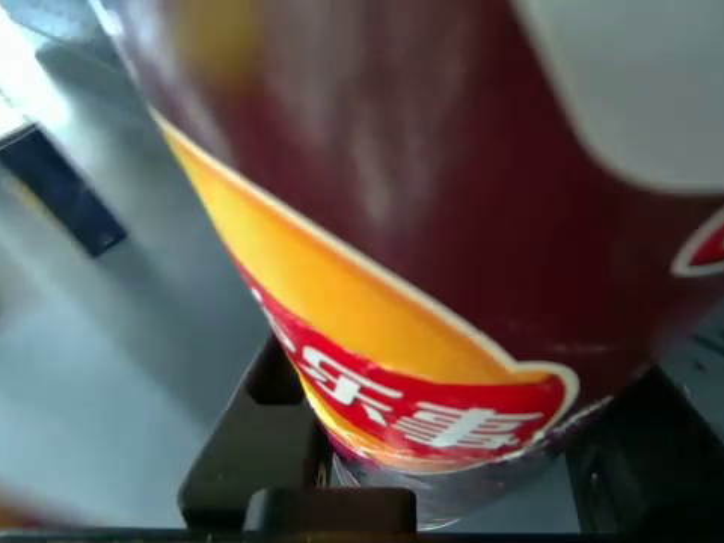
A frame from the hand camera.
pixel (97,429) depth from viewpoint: 33.9 centimeters
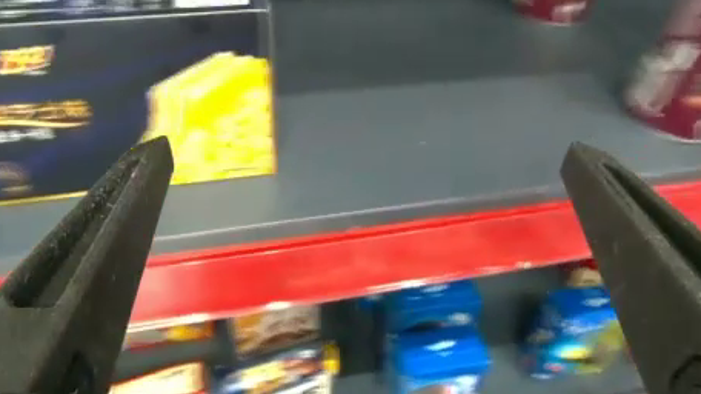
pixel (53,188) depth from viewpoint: 27.1 centimeters
